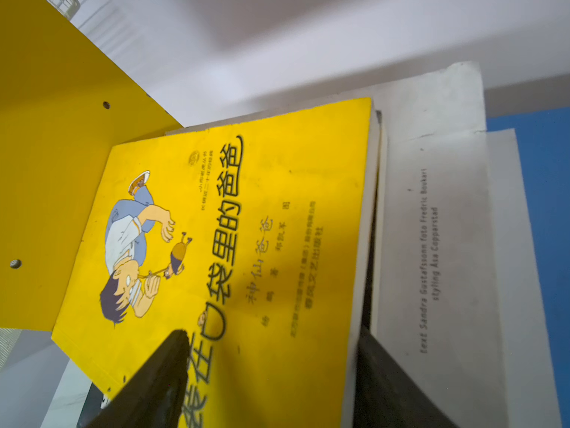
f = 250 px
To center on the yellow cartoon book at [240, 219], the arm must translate left.
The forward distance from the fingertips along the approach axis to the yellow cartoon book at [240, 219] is 0.031 m.
